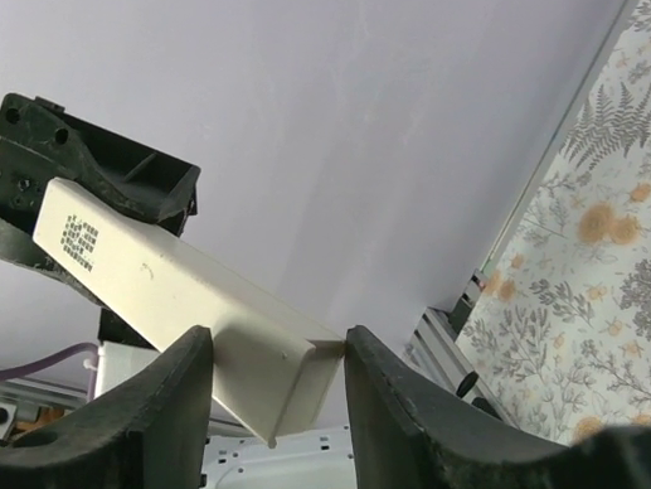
<question>What's the z-distance of the spot at pixel (448, 280) from the camera, in centimeters? Answer in a sentence.</question>
<answer>The spot at pixel (448, 280) has a depth from the camera of 84 cm.</answer>
<question>When you look at this photo, can you tell me which of the two, the spot at pixel (164, 68) or the spot at pixel (453, 169), is positioned farther away from the camera that took it? Answer in a sentence.</question>
<answer>Seen from the camera, of the spot at pixel (164, 68) and the spot at pixel (453, 169) the further one is the spot at pixel (453, 169).</answer>
<question>What is the distance between the camera and the spot at pixel (442, 348), in centimeters? Answer in a sentence.</question>
<answer>Relative to the camera, the spot at pixel (442, 348) sits at a depth of 79 cm.</answer>
<question>depth check: the spot at pixel (377, 316) vs the spot at pixel (451, 1), which is farther
Answer in a sentence.</question>
<answer>Ranking the spot at pixel (377, 316) and the spot at pixel (451, 1) by depth, the farther comes out as the spot at pixel (377, 316).</answer>
<question>Say the depth of the spot at pixel (77, 105). I need it in centimeters. Answer in a sentence.</question>
<answer>From where the picture was taken, the spot at pixel (77, 105) is about 66 cm away.</answer>
<question>Could you tell me how far apart the spot at pixel (451, 1) and the spot at pixel (442, 348) really are, in centimeters? Answer in a sentence.</question>
<answer>Going straight from the spot at pixel (451, 1) to the spot at pixel (442, 348) covers 46 cm.</answer>
